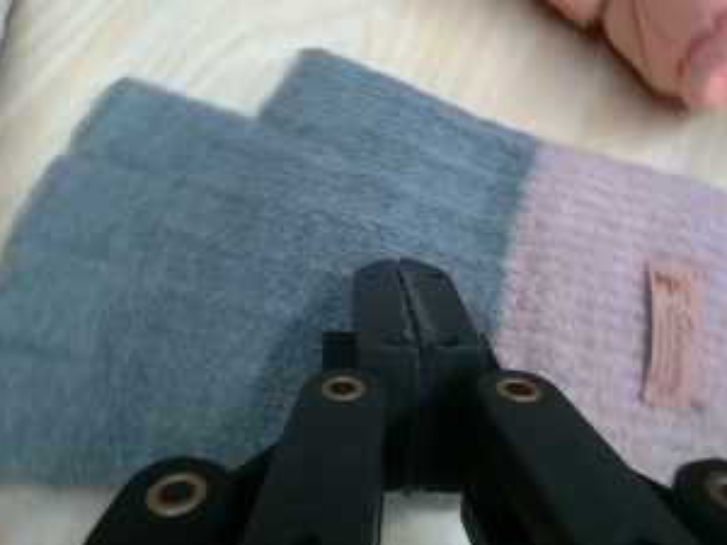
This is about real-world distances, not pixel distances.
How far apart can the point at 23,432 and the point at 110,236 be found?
0.142 ft

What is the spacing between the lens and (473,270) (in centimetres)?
10.9

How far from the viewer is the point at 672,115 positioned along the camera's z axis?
152 millimetres

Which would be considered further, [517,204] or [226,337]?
[517,204]

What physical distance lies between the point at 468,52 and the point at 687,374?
0.102 meters

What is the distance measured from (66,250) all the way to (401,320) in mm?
63

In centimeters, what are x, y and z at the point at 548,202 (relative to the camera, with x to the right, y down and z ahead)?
(4.7, -1.8, 13.6)

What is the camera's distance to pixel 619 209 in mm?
138

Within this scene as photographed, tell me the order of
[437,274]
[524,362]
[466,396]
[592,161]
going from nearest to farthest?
[466,396] → [437,274] → [524,362] → [592,161]

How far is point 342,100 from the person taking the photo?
13.5 centimetres

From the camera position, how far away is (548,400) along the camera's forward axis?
0.069 metres

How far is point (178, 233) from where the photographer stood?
0.326 feet

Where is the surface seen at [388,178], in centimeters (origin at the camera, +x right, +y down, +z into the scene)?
(0.6, -2.1, 11.5)

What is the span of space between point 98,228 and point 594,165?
122 millimetres

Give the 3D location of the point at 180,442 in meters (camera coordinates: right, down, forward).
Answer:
(-0.031, 0.028, 0.087)

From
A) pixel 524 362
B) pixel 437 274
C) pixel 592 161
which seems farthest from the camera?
pixel 592 161

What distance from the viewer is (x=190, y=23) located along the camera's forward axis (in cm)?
14.2

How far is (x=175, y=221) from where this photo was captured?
100 mm

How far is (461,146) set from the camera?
0.137 m

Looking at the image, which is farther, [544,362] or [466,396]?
[544,362]

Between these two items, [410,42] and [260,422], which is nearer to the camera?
[260,422]

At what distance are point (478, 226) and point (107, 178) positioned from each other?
3.12 inches
